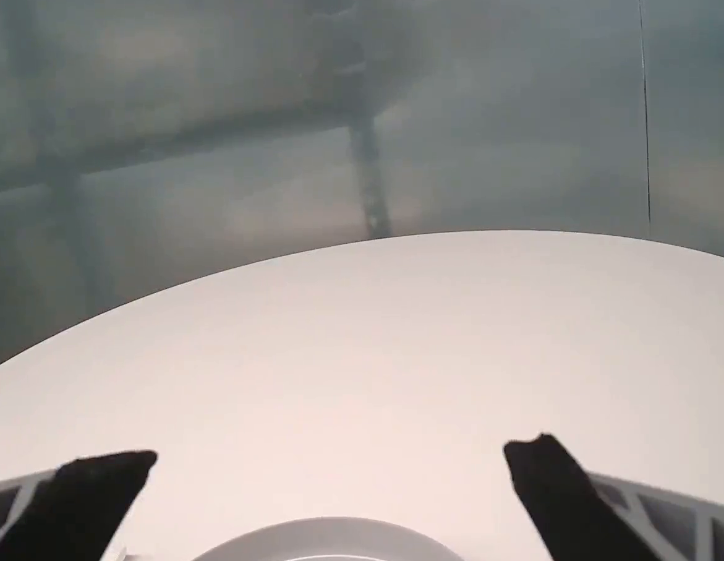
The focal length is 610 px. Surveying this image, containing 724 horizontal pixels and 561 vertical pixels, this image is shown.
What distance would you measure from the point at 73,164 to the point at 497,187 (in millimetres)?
775

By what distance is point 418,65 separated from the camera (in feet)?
3.117

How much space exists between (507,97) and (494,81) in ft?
0.106

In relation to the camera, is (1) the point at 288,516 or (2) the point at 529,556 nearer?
(2) the point at 529,556

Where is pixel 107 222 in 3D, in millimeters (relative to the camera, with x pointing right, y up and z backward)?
(-489, 117, -1124)

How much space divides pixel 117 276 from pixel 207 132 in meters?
0.352

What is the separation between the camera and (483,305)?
24.97 inches

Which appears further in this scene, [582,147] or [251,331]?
[582,147]

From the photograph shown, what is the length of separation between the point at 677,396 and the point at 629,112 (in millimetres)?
637

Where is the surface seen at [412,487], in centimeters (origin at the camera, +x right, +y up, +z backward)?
(3.3, -12.8, -37.1)

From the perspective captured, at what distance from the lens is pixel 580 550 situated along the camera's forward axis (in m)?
0.086

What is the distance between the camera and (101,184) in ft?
3.605

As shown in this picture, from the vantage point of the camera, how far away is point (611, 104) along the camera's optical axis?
3.018 feet

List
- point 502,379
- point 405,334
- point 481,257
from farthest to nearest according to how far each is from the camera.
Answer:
point 481,257 → point 405,334 → point 502,379

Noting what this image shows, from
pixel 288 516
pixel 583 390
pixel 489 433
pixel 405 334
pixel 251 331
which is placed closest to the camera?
pixel 288 516

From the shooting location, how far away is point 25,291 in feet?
3.939

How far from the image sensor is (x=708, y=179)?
0.934 metres

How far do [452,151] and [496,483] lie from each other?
2.340ft

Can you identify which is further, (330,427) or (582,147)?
(582,147)

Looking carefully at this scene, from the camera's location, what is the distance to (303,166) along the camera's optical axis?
103.9 cm

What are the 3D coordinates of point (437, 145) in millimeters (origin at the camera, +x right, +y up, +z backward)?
(124, 223, -988)

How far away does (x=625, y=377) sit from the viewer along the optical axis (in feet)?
1.478

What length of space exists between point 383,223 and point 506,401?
0.636 metres
